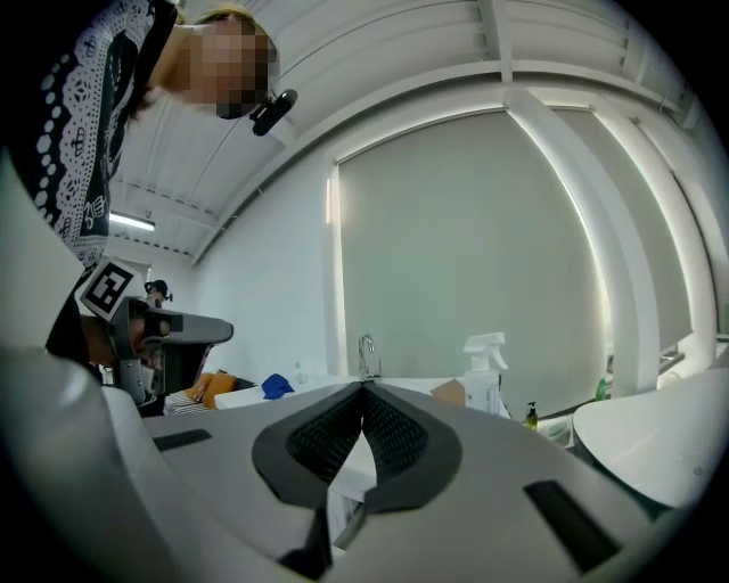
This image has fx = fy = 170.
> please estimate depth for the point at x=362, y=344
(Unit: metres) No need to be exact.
0.73
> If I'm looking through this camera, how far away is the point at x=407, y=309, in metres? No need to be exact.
0.92
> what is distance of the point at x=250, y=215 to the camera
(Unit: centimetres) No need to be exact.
177
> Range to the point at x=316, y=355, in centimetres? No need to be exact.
95
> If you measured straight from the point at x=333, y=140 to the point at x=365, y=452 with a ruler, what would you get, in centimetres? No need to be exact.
208
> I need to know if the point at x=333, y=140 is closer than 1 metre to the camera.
no
